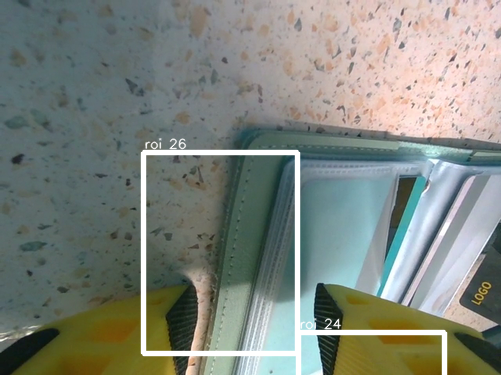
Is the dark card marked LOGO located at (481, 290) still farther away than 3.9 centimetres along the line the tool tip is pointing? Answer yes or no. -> yes
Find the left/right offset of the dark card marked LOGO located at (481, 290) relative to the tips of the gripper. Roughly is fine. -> right 13 centimetres
